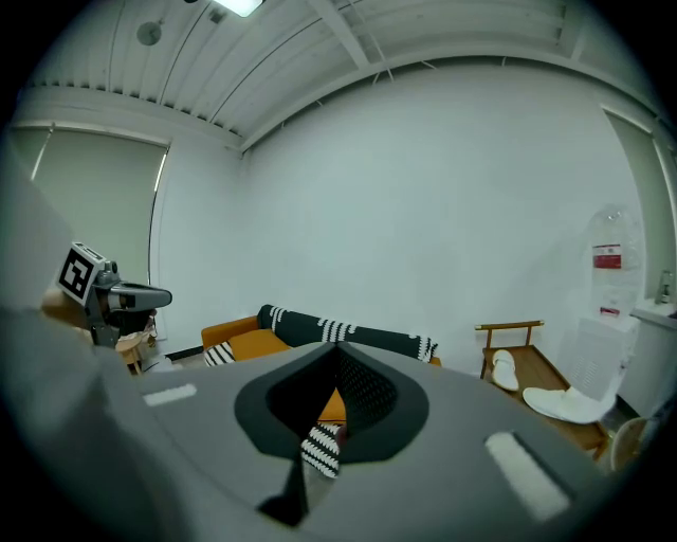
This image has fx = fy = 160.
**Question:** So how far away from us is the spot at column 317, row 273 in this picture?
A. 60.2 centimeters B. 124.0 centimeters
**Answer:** B

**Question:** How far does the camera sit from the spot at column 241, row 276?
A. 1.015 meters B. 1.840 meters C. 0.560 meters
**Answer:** B

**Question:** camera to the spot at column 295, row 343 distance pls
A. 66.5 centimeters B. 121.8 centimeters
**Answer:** B

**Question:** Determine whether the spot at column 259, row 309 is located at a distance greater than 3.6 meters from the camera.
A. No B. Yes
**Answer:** A

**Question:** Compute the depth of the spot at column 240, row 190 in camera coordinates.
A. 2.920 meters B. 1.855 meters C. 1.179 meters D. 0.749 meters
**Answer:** B

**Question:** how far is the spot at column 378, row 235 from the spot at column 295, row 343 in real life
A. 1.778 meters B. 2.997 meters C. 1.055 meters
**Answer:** C

